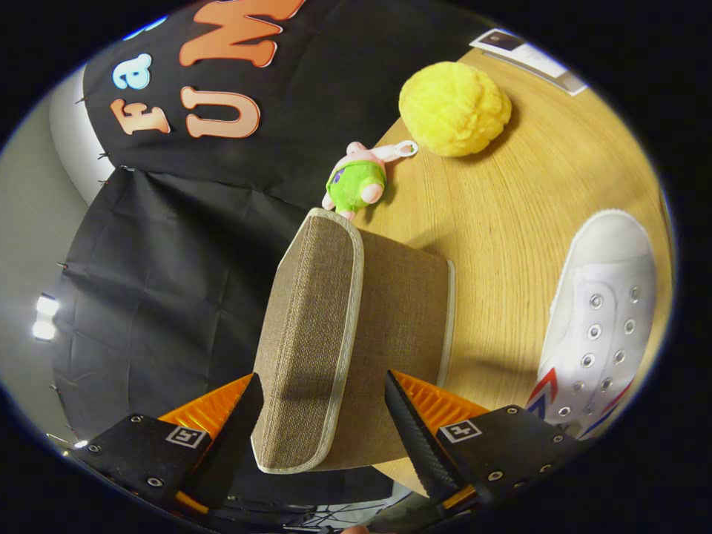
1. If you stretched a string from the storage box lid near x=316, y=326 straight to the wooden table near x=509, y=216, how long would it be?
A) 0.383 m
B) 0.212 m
B
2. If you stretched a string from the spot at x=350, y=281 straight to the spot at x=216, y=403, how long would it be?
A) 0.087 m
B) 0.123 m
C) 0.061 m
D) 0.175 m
B
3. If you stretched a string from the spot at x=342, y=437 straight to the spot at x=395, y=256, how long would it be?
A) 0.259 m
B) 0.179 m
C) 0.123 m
B
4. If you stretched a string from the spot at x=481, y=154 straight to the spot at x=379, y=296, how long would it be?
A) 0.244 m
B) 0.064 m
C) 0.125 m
A
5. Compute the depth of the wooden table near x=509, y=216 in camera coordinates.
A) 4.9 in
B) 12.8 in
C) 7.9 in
C
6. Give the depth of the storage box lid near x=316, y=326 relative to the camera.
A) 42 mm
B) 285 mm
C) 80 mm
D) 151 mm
D
